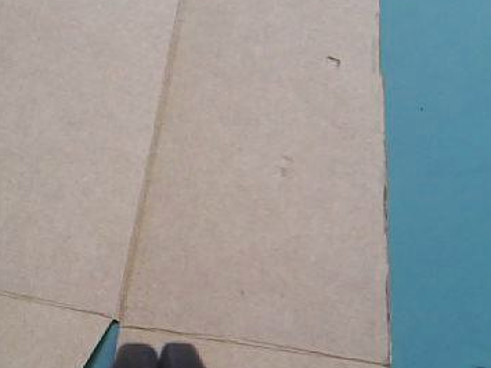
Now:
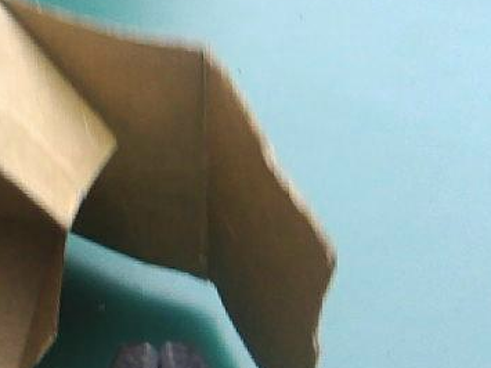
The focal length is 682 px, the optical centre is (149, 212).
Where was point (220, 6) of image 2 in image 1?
out of view
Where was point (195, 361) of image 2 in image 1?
on the gripper
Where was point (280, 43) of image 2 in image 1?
out of view
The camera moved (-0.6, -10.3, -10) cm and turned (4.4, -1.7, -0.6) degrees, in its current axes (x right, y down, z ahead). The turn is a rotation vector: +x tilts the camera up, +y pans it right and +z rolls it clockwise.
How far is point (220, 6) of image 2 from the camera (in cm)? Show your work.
In image 1: out of view, so can't triangulate
Depth: about 62.5 cm
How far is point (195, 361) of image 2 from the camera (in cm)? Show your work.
In image 1: it moves with the camera, so can't triangulate
Depth: about 11.1 cm
